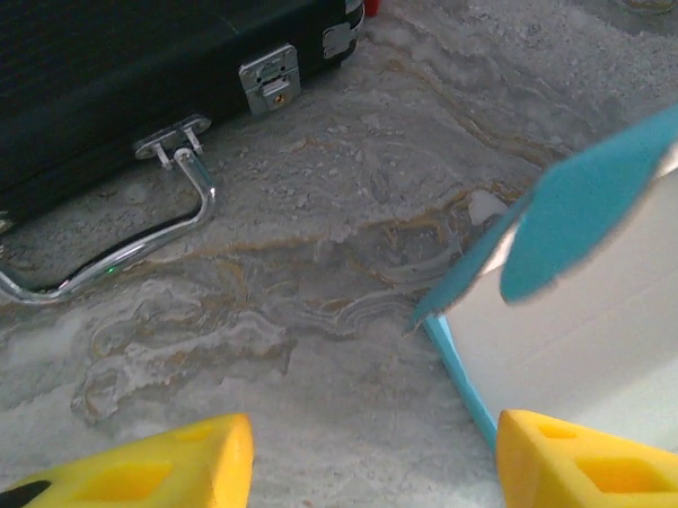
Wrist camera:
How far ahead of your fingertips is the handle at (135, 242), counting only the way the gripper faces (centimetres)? Approx. 12.3 cm.
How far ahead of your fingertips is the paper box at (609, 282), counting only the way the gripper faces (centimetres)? Approx. 14.5 cm.
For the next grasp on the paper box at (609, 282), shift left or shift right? Looks like right.
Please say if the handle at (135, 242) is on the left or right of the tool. I'd say left.
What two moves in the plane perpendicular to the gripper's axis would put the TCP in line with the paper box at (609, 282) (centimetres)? It's 12.9 cm to the right and 3.7 cm down in the gripper's frame.
